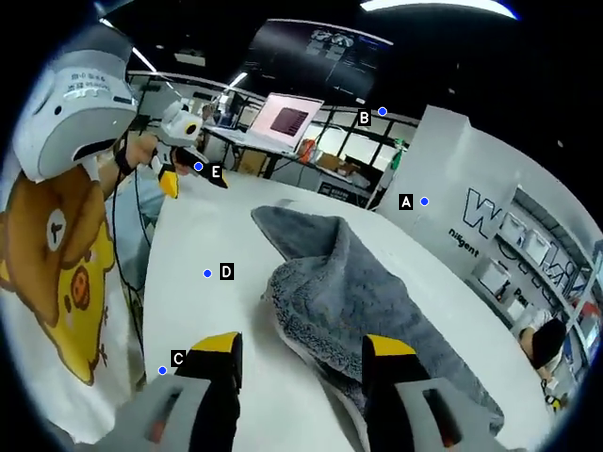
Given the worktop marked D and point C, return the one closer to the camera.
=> point C
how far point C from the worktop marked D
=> 0.135 metres
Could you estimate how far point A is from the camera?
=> 2.254 metres
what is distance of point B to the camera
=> 3.240 metres
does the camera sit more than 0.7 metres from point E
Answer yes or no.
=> no
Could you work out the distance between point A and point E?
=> 2.665 metres
